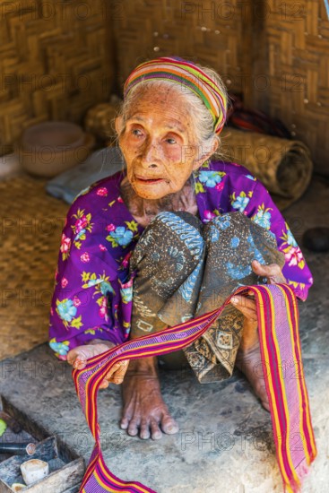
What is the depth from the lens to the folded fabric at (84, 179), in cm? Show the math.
Edges: (53, 196), (120, 151)
Real span parallel to the image plane ≈ 37.0 cm
Span in pixels = √((120 − 53)² + (196 − 151)²) = 81 px
Focal length ≈ 830 px
Depth = focal length × real span / span in pixels = 830 × 37.0 / 81 = 379.1 cm
